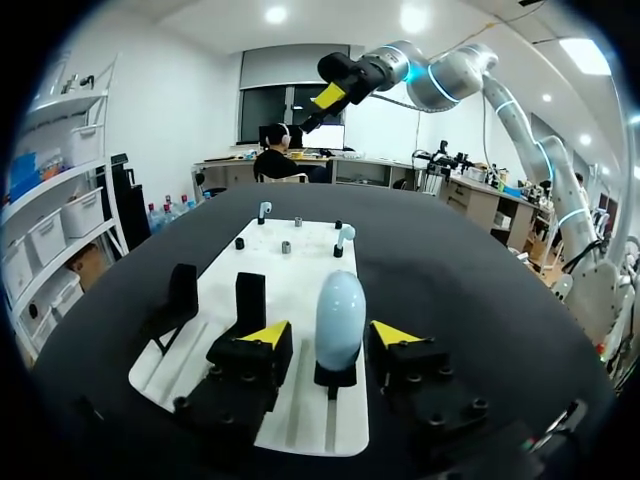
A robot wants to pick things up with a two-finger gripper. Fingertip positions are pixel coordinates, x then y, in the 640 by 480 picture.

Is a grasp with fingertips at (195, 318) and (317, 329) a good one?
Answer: No

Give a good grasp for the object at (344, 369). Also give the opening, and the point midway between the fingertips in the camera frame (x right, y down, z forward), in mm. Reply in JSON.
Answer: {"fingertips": [[293, 337], [380, 341]], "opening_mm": 46, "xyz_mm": [4, 49, 100]}

